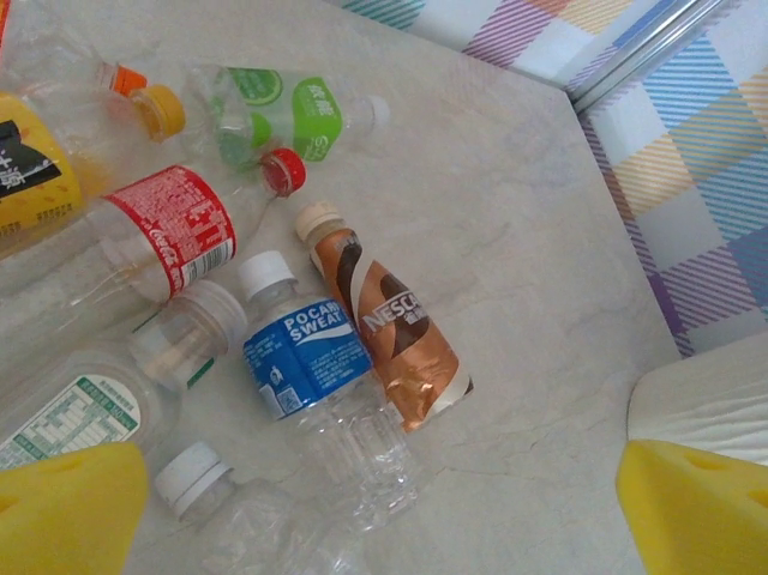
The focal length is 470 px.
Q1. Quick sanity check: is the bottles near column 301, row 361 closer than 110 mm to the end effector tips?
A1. no

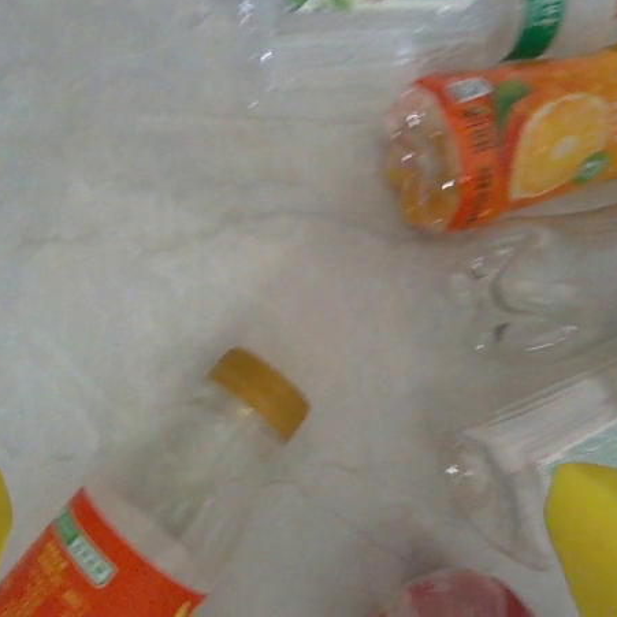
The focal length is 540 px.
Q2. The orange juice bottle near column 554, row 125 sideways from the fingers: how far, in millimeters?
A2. right by 105

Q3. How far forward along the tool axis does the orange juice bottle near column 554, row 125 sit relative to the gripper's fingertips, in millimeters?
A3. 138

